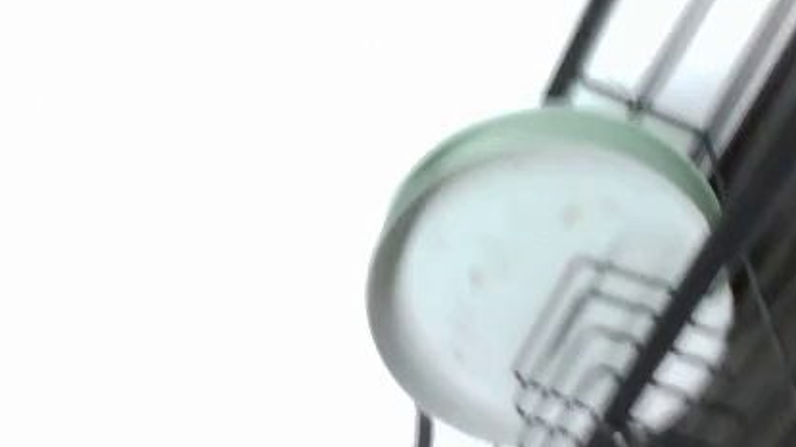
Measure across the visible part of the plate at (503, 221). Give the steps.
Physical size ~ 18.7 cm
Edges: (430, 415), (610, 118)
Size in pixels = sqrt((610 - 430)**2 + (415 - 118)**2) = 347 px
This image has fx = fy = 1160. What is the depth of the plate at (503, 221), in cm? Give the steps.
Distance from the camera = focal length * physical size / size in pixels = 1160 * 18.7 / 347 = 62.5 cm
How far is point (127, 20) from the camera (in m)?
0.663
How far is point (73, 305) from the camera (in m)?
0.763
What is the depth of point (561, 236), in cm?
58.9
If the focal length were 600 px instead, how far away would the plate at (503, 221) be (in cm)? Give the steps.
Distance from the camera = focal length * physical size / size in pixels = 600 * 18.7 / 347 = 32.3 cm
